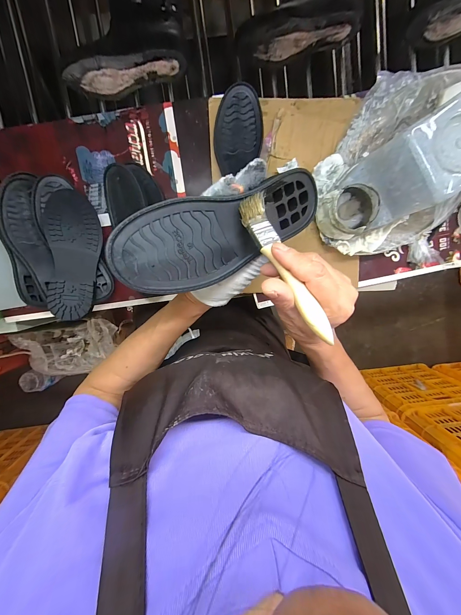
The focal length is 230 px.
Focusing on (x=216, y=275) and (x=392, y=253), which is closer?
(x=216, y=275)

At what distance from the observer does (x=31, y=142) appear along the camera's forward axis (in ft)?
1.321

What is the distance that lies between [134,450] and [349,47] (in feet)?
3.329

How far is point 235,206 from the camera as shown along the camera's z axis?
21.3cm

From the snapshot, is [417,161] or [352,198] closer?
[417,161]

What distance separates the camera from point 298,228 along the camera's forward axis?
0.817ft

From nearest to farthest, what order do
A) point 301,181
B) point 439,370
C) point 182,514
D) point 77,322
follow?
point 182,514, point 301,181, point 77,322, point 439,370

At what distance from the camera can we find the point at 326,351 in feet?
0.882

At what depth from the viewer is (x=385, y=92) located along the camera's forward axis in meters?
0.353

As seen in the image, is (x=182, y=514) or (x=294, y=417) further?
(x=294, y=417)

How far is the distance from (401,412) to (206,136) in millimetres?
1147

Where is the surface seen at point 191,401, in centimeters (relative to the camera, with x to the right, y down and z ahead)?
(-3.1, 7.4, 18.2)

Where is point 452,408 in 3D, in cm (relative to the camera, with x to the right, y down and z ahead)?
(86.1, 39.0, 90.0)

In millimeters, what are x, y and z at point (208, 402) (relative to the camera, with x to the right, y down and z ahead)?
(-17, 75, 184)

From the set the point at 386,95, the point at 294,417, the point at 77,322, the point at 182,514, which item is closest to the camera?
the point at 182,514

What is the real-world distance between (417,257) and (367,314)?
103.1 centimetres

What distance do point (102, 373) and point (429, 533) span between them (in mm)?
350

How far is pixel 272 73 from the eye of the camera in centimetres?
42.8

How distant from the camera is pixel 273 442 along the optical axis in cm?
19.6

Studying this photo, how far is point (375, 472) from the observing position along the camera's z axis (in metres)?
0.200

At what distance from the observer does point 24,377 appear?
1078 millimetres

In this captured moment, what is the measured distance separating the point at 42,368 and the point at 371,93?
1363mm

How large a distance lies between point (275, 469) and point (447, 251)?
50.9 cm
